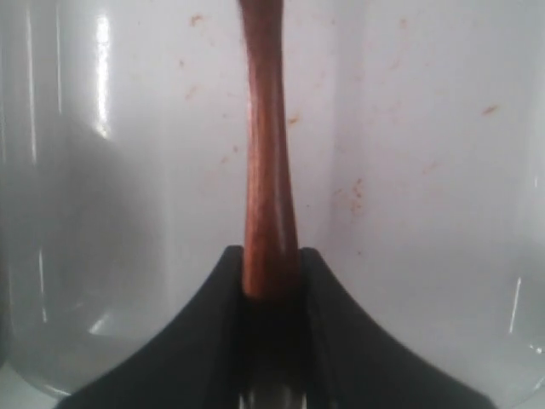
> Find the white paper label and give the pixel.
There isn't a white paper label in this view.
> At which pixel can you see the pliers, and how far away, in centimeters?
I can't see the pliers here.
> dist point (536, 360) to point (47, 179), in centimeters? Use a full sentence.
In the real scene, point (536, 360) and point (47, 179) are separated by 20.3 centimeters, point to point.
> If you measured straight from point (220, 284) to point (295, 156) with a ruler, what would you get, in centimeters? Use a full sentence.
The real-world distance between point (220, 284) and point (295, 156) is approximately 6.9 centimeters.
